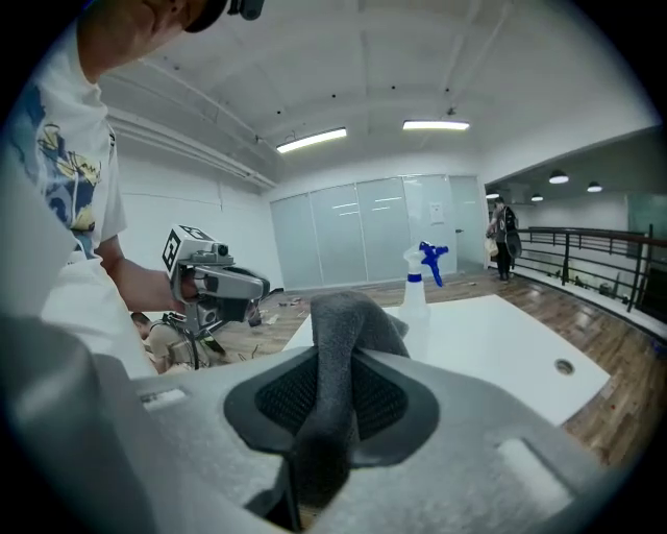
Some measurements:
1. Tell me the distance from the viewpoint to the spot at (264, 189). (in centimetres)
365.5
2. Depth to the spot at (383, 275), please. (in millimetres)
3629
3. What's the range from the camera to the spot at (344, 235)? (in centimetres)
357.1
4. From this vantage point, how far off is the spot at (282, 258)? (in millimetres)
3911
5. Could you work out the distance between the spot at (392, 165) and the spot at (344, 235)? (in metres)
1.984
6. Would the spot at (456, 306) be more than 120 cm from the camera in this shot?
nope
